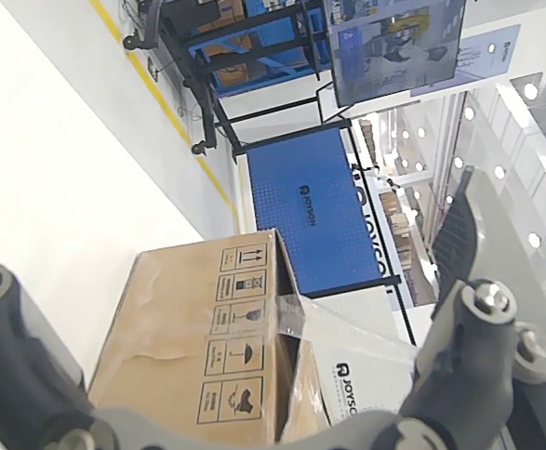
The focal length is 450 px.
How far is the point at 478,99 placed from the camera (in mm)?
5764

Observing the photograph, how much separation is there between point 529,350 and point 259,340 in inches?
11.86

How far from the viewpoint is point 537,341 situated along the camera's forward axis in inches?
3.45

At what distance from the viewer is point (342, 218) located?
12.439 ft

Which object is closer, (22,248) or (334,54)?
(22,248)

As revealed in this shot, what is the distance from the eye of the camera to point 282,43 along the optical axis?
2.758 metres

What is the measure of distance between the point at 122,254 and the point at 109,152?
113 millimetres

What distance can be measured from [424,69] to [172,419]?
119.25 inches

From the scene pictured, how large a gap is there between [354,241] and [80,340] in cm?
340.4

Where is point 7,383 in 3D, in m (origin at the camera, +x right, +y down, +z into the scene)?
(-0.040, 0.024, 0.067)

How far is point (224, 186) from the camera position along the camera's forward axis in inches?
146.02

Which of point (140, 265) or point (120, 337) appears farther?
point (140, 265)

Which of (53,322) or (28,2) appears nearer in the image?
(53,322)

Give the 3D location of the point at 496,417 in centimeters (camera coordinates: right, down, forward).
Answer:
(3.3, 2.9, 7.2)

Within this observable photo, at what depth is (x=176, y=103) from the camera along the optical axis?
282.5cm

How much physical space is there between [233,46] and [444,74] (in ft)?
4.802

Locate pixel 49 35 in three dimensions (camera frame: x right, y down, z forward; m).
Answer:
(-0.791, -0.662, 1.446)

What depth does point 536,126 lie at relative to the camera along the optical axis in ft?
17.572

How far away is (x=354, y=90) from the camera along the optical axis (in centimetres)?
299.6

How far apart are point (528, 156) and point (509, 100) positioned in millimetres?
735

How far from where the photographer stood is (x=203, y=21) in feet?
8.047

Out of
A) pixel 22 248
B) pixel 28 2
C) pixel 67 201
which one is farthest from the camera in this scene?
pixel 28 2

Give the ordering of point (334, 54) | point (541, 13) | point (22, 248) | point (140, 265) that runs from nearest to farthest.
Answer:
1. point (22, 248)
2. point (140, 265)
3. point (334, 54)
4. point (541, 13)
